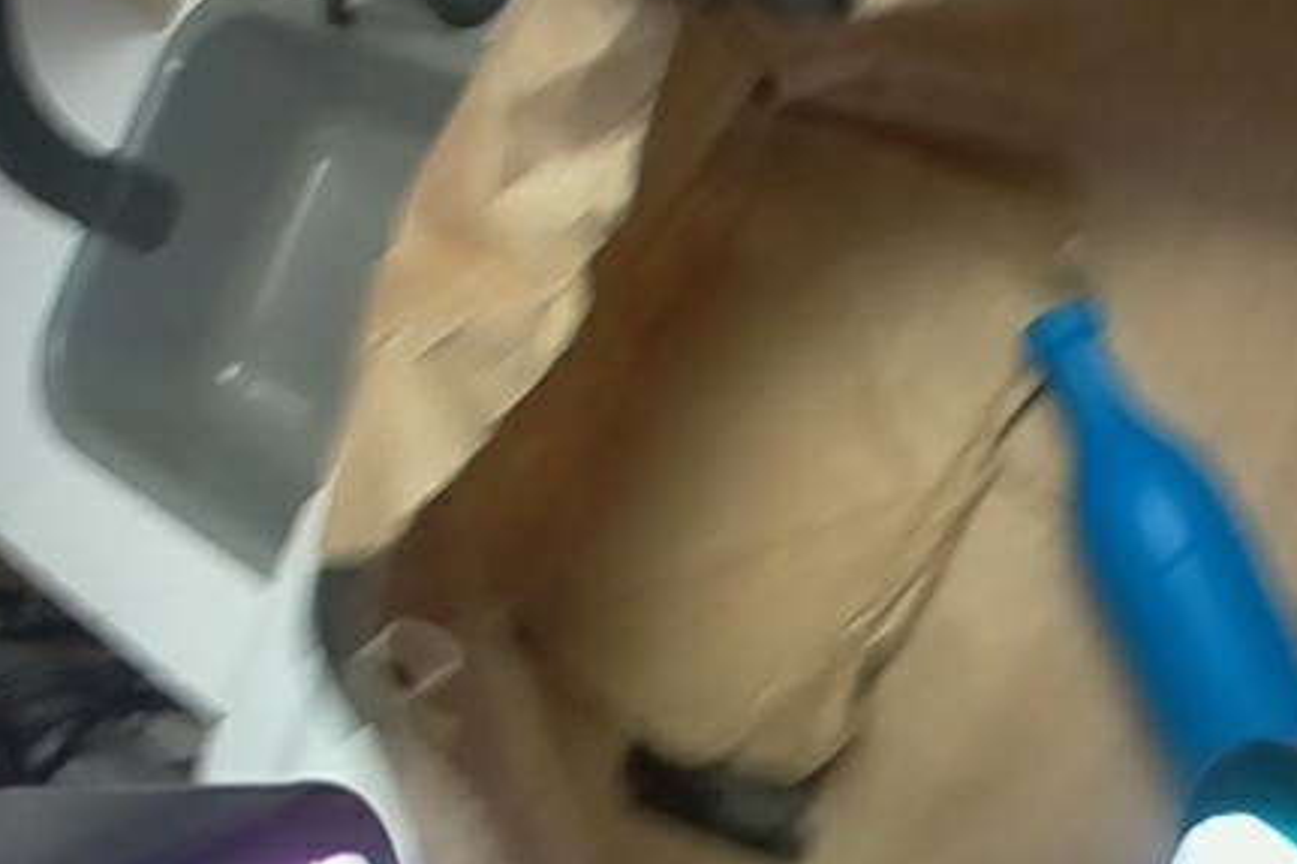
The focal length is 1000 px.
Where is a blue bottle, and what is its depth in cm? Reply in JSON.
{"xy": [1214, 654], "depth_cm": 18.3}
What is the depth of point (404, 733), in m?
0.126
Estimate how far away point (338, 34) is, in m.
0.327
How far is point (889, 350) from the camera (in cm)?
23.0
